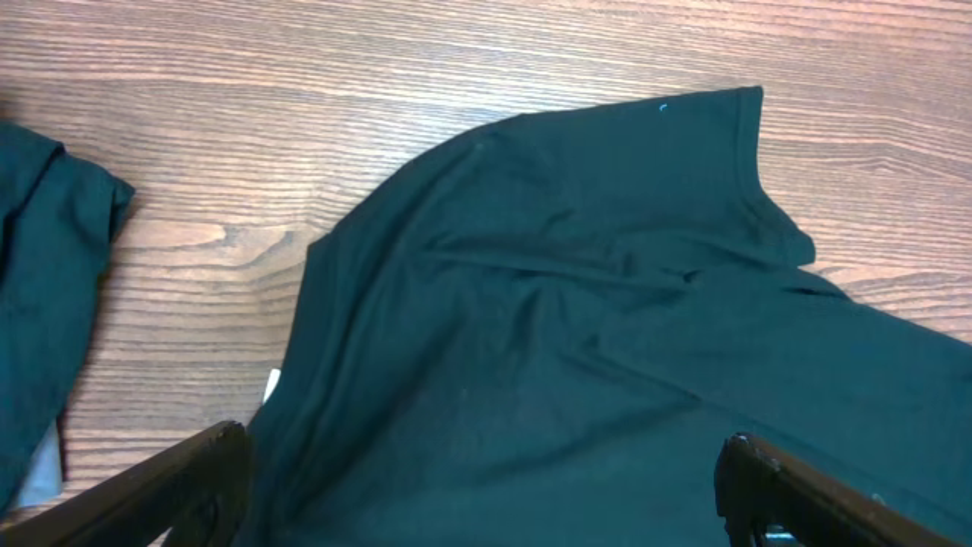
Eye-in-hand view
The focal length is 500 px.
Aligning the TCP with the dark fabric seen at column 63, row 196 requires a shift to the left.
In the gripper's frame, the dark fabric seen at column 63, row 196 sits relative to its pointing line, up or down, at 0.3 centimetres up.
